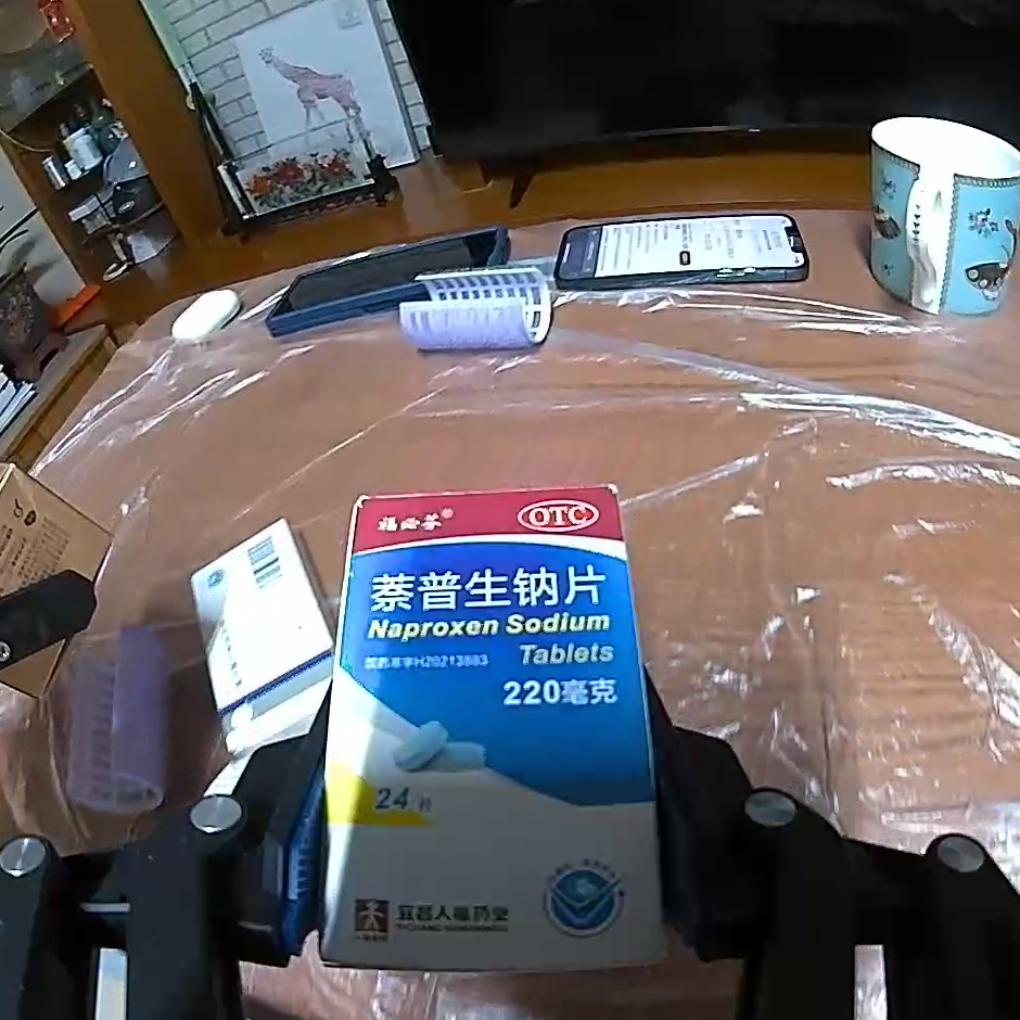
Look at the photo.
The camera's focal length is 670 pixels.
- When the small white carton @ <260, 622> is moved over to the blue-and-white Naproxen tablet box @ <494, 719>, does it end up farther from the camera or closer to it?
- Closer.
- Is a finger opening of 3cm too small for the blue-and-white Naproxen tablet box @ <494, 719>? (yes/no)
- Yes.
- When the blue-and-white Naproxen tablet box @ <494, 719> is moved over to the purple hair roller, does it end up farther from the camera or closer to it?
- Farther.
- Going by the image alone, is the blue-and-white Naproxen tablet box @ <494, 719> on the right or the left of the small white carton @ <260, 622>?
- Right.
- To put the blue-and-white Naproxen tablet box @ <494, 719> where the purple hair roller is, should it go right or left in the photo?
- Left.
